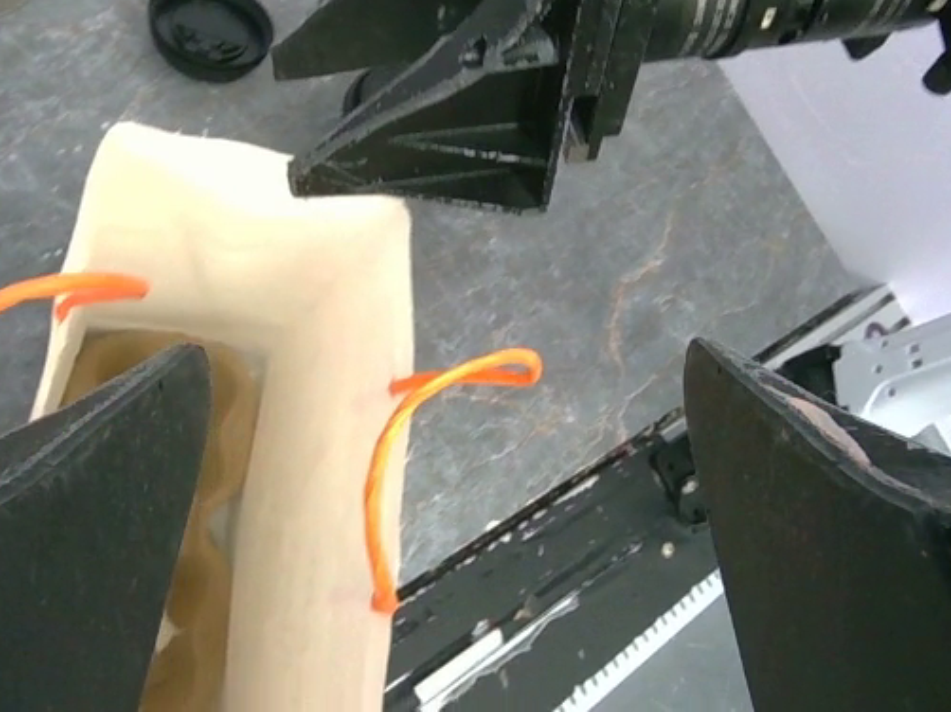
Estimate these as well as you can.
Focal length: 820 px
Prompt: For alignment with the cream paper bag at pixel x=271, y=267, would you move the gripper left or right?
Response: left

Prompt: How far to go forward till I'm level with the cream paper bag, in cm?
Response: 15.2

